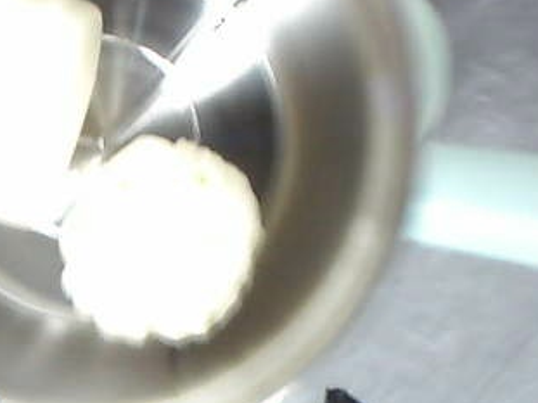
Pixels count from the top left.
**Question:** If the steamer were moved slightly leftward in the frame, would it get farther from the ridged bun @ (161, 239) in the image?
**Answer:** no

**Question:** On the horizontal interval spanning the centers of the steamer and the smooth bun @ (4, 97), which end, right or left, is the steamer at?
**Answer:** right

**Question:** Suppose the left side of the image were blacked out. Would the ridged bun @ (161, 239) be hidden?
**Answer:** yes

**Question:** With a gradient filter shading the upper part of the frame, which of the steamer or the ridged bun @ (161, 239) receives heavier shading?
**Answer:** the ridged bun

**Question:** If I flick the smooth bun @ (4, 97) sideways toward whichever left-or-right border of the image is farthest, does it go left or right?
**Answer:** right

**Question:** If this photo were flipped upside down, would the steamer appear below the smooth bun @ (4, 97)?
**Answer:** no

